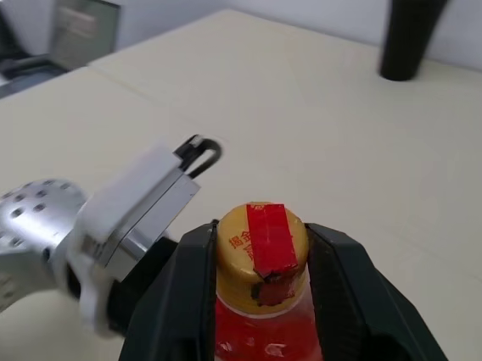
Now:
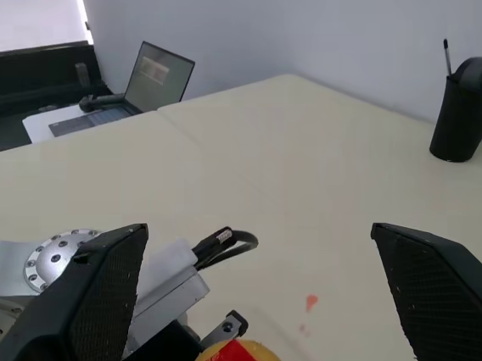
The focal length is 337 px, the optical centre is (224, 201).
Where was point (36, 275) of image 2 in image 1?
[1, 234]
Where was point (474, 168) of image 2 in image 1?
[421, 85]
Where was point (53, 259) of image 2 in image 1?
[14, 214]
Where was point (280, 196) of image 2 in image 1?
[239, 134]
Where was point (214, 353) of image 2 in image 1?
moved
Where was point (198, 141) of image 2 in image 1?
[144, 90]
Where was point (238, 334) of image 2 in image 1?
moved
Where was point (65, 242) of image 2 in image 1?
[22, 196]
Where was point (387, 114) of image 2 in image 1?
[331, 42]
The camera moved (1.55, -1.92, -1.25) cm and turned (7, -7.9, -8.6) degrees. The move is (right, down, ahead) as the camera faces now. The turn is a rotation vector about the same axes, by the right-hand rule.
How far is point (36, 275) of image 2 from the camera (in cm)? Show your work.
In image 1: (1, 234)
Lens distortion: small
Without the rotation = (1, 234) rotated by (-7, 7.9, 8.6) degrees = (55, 243)
Disparity in y = 243 − 275 = -32 px
Pixels from centre = 243 − 201 = 42 px
Depth = (focal length × move down − pixels from centre × move ahead) ÷ disparity = (337 × (-1.92) − 42 × (-1.25)) ÷ (-32) = (-647.04 − (-52.5)) ÷ (-32) = -594.54 ÷ (-32) = 18.6 cm
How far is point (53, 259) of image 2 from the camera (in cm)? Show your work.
In image 1: (14, 214)
Lens distortion: small
Without the rotation = (14, 214) rotated by (-7, 7.9, 8.6) degrees = (70, 227)
Disparity in y = 227 − 259 = -32 px
Pixels from centre = 227 − 201 = 26 px
Depth = (focal length × move down − pixels from centre × move ahead) ÷ disparity = (337 × (-1.92) − 26 × (-1.25)) ÷ (-32) = (-647.04 − (-32.5)) ÷ (-32) = -614.54 ÷ (-32) = 19.2 cm
